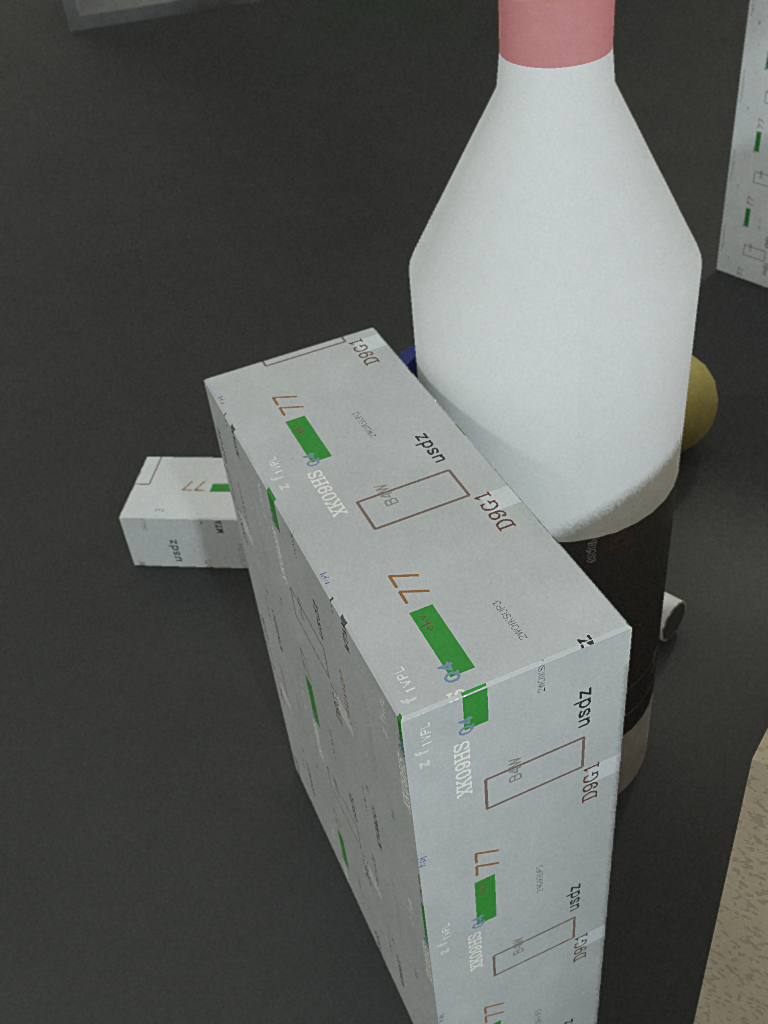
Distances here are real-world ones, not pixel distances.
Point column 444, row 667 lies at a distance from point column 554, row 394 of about 0.102 m.
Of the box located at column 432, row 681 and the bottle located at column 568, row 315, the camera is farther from the bottle.
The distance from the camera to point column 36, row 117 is 1.118 m.
